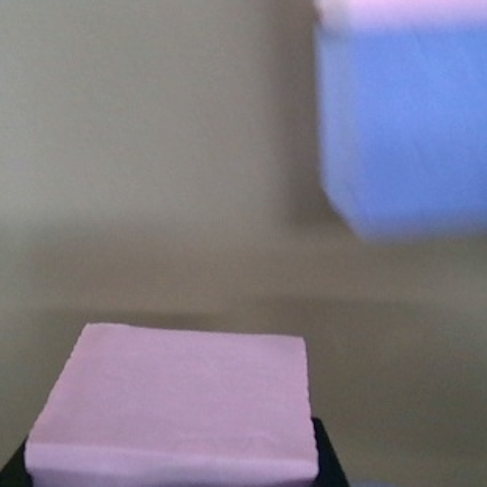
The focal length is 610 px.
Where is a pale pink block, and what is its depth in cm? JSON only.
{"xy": [172, 450], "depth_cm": 12.6}
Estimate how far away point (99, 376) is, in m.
0.152
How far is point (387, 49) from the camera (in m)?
0.173
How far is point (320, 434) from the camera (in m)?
0.145
